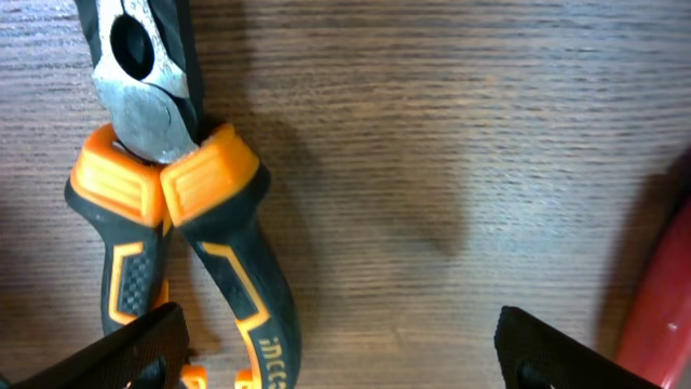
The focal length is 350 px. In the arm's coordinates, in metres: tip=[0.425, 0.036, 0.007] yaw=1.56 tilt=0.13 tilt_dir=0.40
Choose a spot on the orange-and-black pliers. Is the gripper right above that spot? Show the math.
Orange-and-black pliers: at (159, 178)
Where the gripper would land: (339, 273)
Gap right in the picture ≈ -0.037 m
Gap up in the picture ≈ 0.044 m
Picture right, in the arm's axes = (cos(yaw), sin(yaw)) = (cos(1.56), sin(1.56)) = (0.011, 1.000)
Picture up, in the arm's axes = (-sin(yaw), cos(yaw)) = (-1.000, 0.011)
Move = gap right × picture right + gap up × picture up = -0.037 × (0.011, 1.000) + 0.044 × (-1.000, 0.011) = (-0.044, -0.037) m
Goal = tip + move = (0.425, 0.036) + (-0.044, -0.037) = (0.381, -0.001) m
Distance to move = √((-0.044)² + (-0.037)²) = 0.057 m
Lined up (within 0.02 m)? 0.057 ≥ 0.02, so no
